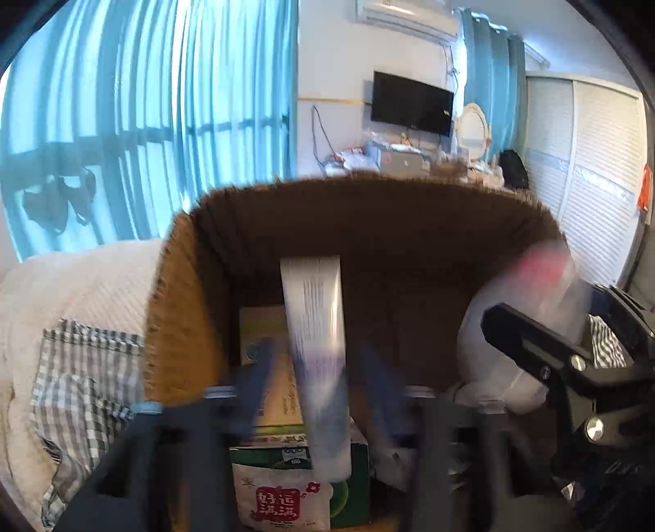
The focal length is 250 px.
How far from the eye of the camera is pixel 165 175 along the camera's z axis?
57.15 inches

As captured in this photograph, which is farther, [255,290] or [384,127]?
[384,127]

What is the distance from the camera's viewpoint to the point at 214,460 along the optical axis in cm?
4.8

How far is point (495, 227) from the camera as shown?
16.8 centimetres

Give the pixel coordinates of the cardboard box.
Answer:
[179, 294]

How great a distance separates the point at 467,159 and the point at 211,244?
1.988m

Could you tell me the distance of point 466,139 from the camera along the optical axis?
59.40 inches

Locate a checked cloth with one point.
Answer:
(77,392)

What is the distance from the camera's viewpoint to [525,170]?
1519 millimetres

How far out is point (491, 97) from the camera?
1.321m

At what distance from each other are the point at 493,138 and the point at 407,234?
2.250 metres

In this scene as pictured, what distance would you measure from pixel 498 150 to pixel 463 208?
228.3 cm

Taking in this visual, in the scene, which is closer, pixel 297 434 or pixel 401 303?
pixel 297 434

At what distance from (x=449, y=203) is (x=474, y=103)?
2.131 m

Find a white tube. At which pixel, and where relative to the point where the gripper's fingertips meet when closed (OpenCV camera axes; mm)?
(315,327), offset (-2, -15, -33)

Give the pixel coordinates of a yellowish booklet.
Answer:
(278, 392)

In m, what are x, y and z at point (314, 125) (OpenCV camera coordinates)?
(-0.051, -1.055, 1.536)

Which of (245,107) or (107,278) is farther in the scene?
(245,107)

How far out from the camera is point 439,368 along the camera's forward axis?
7.85 inches

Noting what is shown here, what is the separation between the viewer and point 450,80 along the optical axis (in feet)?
4.311

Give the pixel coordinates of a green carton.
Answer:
(352, 486)

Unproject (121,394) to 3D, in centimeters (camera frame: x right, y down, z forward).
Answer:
(-21.6, 12.8, 18.4)
